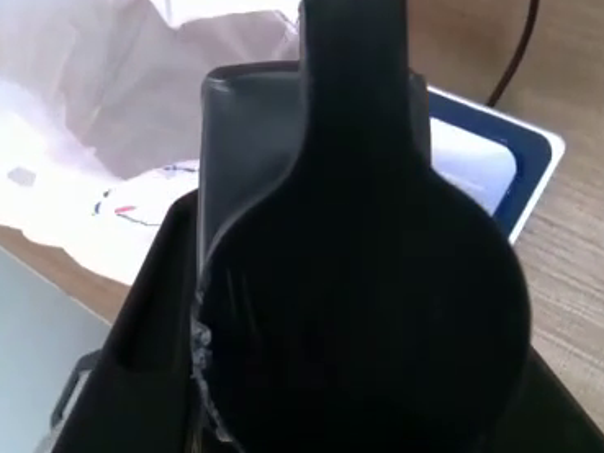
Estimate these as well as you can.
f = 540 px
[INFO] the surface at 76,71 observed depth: 41.2 centimetres.
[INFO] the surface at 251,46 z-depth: 38.9 centimetres.
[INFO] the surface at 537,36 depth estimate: 35.8 centimetres.
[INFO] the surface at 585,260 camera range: 32.0 centimetres.
